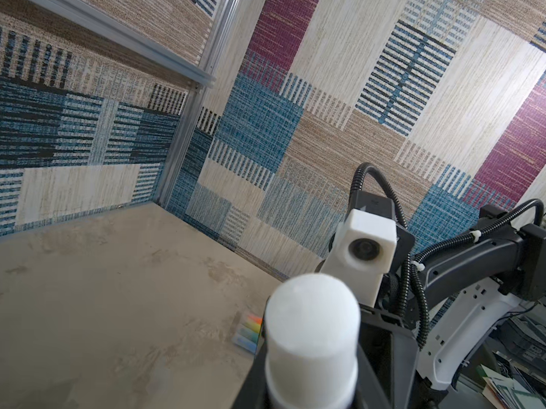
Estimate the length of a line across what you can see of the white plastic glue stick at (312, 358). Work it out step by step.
Real size ≈ 2.1 cm
Edges: (266, 358), (356, 358)
Size in the image = 356 − 266 = 90 px
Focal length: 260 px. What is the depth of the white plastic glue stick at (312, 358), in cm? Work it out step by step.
Distance from the camera = focal length × real size ÷ size in the image = 260 × 2.1 ÷ 90 = 6.1 cm
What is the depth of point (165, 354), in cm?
40.6
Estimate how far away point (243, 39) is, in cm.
70.2
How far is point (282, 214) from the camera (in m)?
0.781
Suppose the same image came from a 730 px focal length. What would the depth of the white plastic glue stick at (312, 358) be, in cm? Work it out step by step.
Distance from the camera = focal length × real size ÷ size in the image = 730 × 2.1 ÷ 90 = 17.0 cm
